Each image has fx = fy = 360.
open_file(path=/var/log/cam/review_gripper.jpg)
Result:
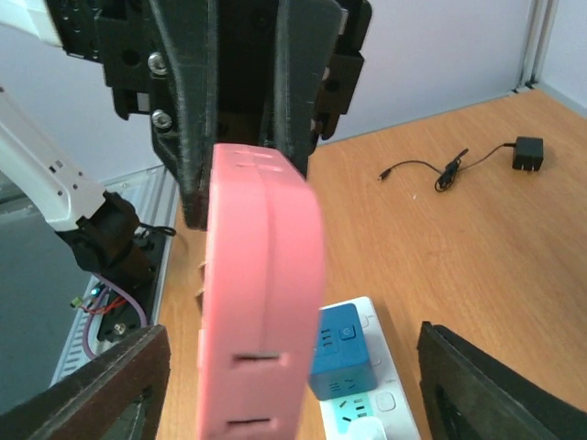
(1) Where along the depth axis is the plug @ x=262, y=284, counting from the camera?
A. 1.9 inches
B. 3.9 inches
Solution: A. 1.9 inches
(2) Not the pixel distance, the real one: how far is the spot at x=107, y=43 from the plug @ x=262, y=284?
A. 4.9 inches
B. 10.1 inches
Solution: A. 4.9 inches
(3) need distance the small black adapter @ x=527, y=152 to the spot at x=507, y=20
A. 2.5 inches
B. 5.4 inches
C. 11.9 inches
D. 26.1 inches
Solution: C. 11.9 inches
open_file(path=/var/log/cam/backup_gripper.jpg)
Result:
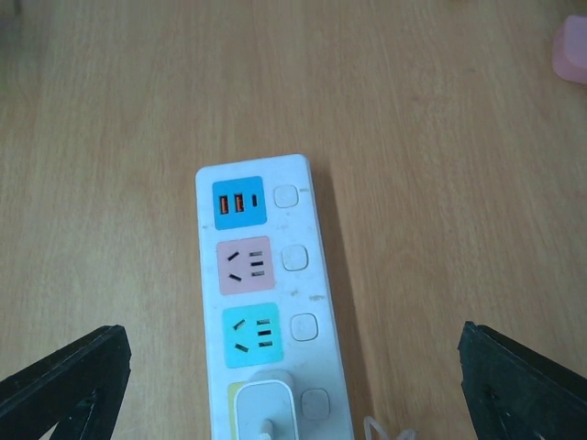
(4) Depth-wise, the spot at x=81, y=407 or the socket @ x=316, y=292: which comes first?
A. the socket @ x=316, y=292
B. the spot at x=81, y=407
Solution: B. the spot at x=81, y=407
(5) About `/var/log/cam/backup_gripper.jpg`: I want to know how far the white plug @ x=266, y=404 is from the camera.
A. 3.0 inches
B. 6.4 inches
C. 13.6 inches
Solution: B. 6.4 inches
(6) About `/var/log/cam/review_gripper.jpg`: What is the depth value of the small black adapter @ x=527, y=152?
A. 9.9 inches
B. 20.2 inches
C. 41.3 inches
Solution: B. 20.2 inches
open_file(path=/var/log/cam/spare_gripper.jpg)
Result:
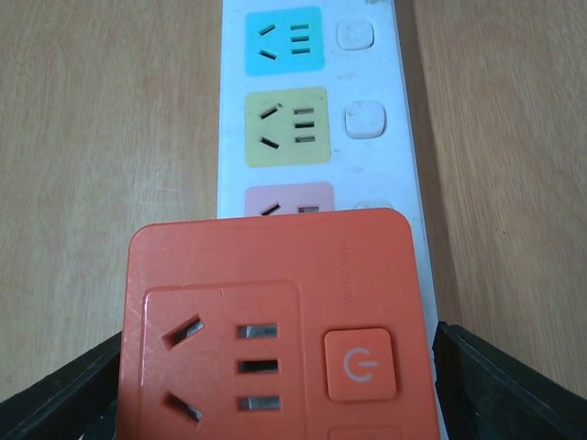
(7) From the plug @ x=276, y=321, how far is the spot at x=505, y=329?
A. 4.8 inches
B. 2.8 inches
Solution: A. 4.8 inches
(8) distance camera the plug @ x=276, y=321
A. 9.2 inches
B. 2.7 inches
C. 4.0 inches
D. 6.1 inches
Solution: B. 2.7 inches
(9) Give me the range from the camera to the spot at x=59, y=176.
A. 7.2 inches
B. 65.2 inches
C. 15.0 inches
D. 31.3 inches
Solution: A. 7.2 inches
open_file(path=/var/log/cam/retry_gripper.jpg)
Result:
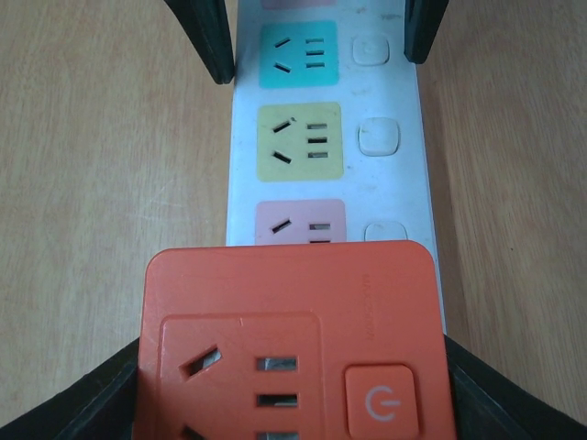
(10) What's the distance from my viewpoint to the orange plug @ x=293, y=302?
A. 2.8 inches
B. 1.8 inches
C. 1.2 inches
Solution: A. 2.8 inches
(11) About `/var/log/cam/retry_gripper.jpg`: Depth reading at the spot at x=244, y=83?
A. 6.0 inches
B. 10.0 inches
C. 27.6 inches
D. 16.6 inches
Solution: A. 6.0 inches
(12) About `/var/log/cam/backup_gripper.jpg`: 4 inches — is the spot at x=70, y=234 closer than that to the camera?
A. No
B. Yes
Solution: A. No
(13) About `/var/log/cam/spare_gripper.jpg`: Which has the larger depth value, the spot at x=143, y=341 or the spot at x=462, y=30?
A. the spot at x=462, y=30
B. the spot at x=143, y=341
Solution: A. the spot at x=462, y=30
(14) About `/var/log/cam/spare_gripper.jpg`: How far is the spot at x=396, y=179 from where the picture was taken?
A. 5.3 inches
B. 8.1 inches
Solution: A. 5.3 inches
